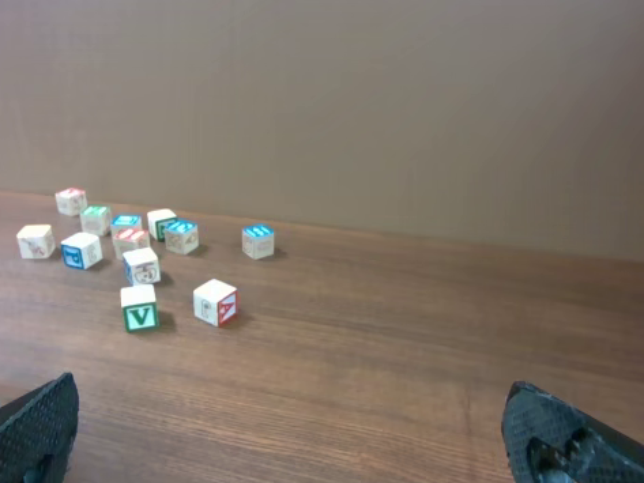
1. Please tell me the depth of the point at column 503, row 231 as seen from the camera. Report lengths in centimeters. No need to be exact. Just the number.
60
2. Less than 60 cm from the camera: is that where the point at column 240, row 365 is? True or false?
true
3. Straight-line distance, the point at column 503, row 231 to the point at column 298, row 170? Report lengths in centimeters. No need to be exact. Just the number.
28
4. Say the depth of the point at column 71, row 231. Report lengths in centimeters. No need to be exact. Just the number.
55
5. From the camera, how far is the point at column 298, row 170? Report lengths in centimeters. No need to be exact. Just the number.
60
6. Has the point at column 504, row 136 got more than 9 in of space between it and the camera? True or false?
true
